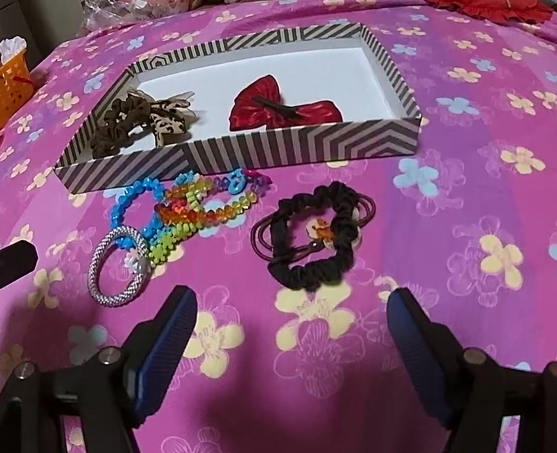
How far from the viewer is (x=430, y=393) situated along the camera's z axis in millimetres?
69

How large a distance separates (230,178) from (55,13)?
1.837m

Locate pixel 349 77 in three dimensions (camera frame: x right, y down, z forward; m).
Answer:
(0.077, -0.162, 0.314)

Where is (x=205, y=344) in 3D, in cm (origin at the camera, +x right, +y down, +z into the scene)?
(-4.1, 6.7, 16.9)

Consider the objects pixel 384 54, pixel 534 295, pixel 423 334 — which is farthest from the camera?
pixel 384 54

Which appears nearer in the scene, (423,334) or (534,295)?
(423,334)

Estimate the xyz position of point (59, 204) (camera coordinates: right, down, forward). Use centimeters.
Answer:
(-22.5, -1.9, 26.9)

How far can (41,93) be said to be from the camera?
20.97 inches

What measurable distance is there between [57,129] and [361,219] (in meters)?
0.450

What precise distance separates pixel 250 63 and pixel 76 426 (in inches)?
16.37

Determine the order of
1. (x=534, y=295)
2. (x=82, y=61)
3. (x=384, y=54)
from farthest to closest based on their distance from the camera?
(x=82, y=61) > (x=384, y=54) > (x=534, y=295)

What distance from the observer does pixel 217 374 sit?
158 millimetres

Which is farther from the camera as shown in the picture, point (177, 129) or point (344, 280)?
point (177, 129)

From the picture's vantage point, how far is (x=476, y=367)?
0.064 metres

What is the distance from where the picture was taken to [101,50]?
0.611m

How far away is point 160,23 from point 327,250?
30.26 inches

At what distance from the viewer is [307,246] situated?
0.636 feet

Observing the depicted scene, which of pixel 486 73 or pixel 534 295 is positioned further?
pixel 486 73

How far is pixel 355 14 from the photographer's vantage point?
46.4 centimetres

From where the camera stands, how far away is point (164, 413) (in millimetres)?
146

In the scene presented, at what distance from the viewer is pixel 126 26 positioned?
0.730 metres

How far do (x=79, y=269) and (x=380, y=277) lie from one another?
0.220 metres

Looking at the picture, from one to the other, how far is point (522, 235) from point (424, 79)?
215 millimetres
